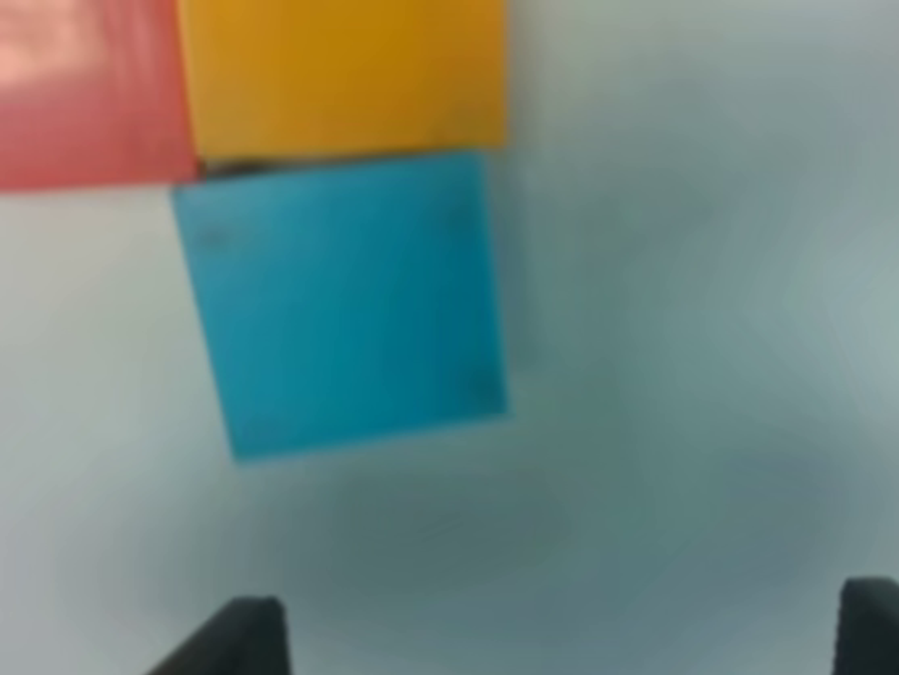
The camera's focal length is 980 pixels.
To reach the red block at x=91, y=68, the hand has to go left.
From the hand camera's perspective, the blue block at x=342, y=278 is offset from the gripper centerline by 3.8 centimeters up.
Relative to the jaws, the side-to-side position of the orange block at x=292, y=79 is 2.9 centimeters left.
The off-center distance of the blue block at x=342, y=278 from the gripper centerline is 2.5 centimeters left.
